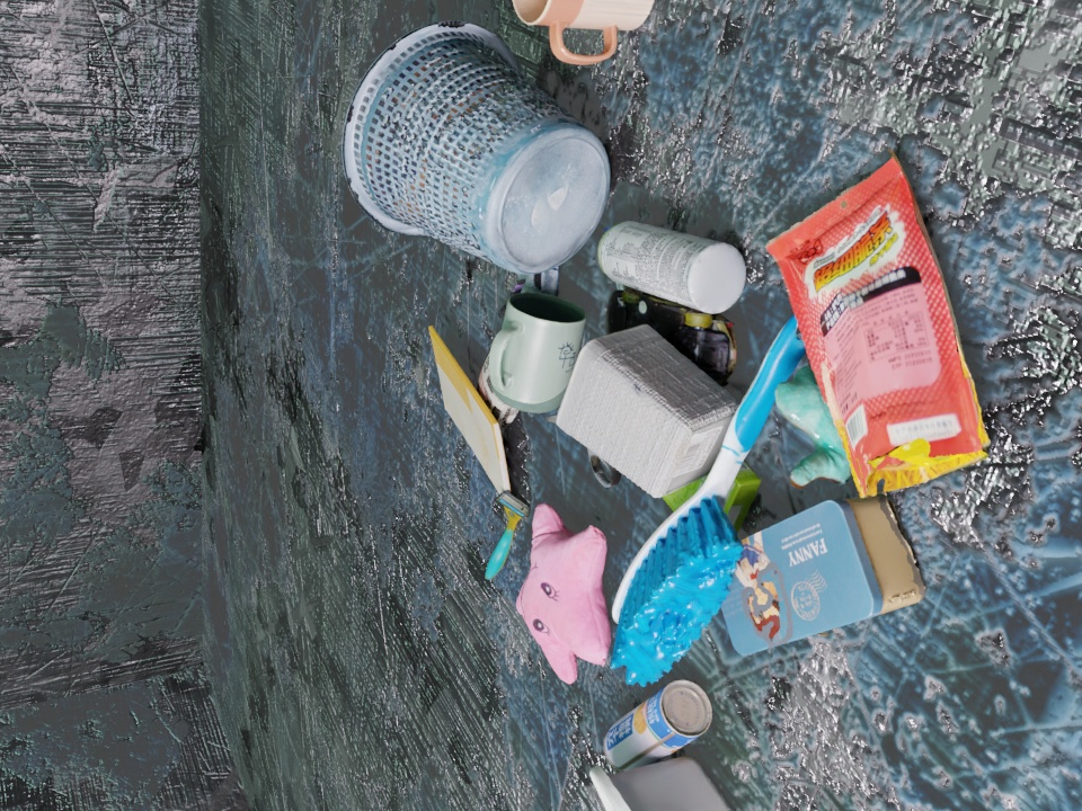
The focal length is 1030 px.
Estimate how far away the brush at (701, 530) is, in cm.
79.4
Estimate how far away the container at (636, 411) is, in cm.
84.2
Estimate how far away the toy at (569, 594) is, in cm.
108.0
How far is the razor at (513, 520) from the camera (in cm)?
125.9
